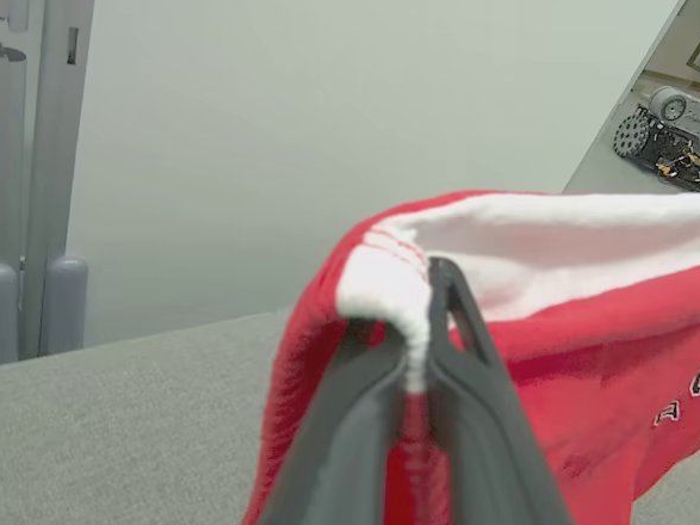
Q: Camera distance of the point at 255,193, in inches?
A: It's about 29.8 inches away.
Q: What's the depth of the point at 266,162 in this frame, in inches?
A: Maybe 28.7 inches.
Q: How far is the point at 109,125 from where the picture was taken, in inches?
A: Maybe 23.4 inches.
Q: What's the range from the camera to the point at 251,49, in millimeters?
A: Looks like 616 millimeters.
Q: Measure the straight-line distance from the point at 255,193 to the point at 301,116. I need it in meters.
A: They're about 0.118 meters apart.
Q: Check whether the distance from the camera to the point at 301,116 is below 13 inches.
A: no
